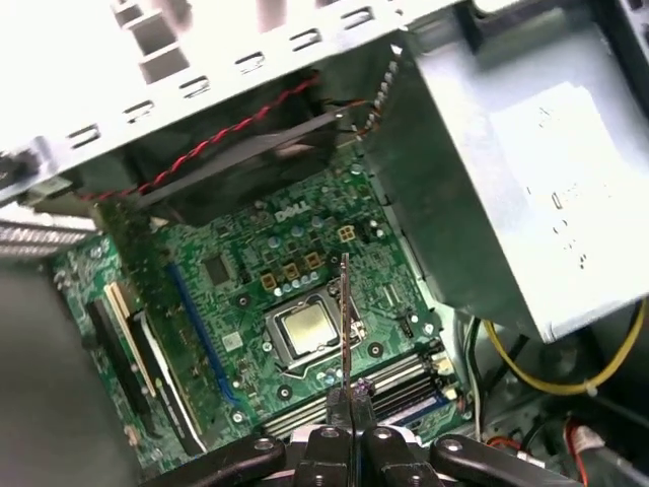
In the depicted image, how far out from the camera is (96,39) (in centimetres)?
30.6

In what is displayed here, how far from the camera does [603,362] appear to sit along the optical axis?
0.304 metres

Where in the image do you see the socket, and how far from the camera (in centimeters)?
[306, 336], 29.6 centimeters

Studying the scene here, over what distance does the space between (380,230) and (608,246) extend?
0.503 ft

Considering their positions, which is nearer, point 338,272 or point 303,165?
point 303,165

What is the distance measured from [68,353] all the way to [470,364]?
29.1 centimetres

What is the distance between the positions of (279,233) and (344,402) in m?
0.180

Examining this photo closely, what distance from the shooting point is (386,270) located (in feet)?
1.001

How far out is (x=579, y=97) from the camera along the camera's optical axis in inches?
6.52

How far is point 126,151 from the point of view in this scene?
16.0cm

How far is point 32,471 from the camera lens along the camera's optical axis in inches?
8.51

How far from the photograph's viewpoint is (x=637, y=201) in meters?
0.166

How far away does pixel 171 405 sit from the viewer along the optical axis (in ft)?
0.749

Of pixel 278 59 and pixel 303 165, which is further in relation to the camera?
pixel 303 165

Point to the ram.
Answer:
(346, 304)

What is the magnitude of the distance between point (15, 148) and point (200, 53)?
0.679 ft

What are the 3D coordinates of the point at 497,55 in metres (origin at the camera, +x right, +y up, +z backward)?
(0.072, 0.080, -0.165)

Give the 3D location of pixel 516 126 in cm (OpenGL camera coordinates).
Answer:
(8.0, 5.1, -16.5)

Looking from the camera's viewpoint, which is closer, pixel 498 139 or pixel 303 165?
pixel 498 139
